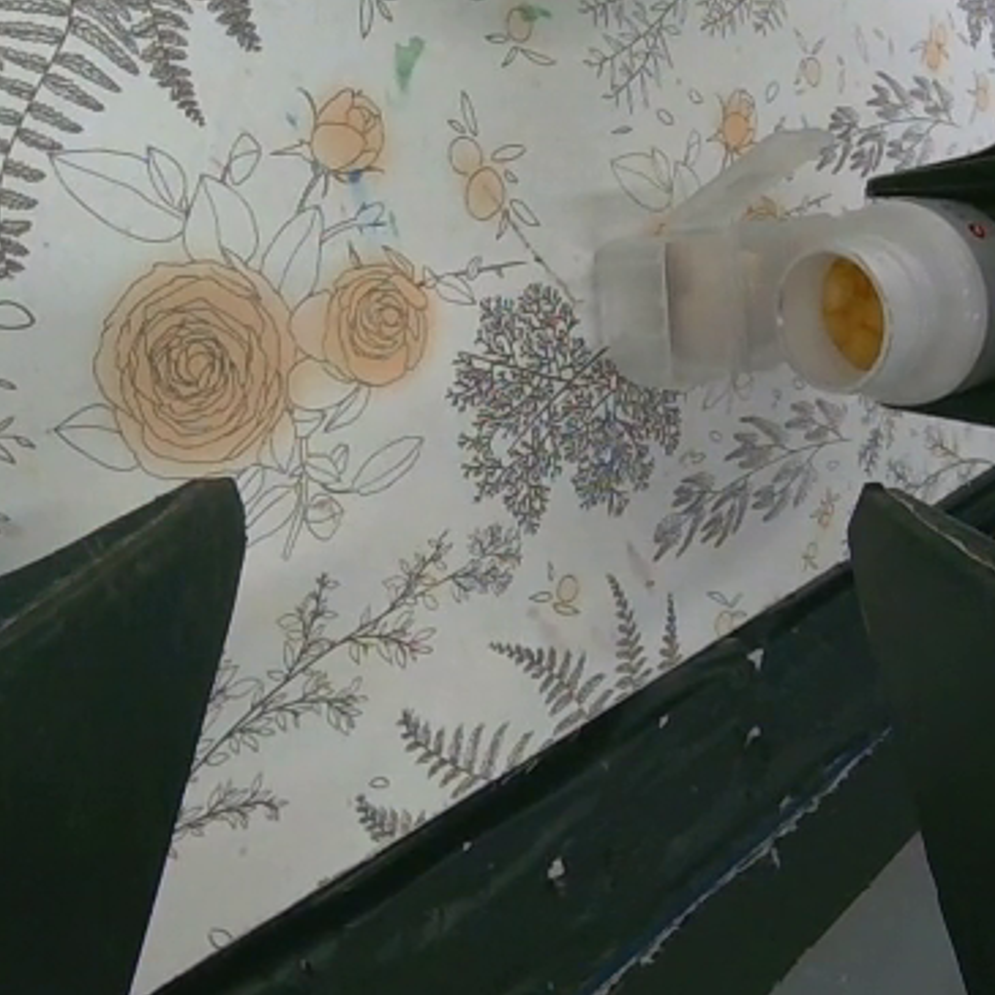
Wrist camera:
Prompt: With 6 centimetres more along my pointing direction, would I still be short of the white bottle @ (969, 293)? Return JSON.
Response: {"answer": true}

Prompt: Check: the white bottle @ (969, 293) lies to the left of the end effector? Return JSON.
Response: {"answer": false}

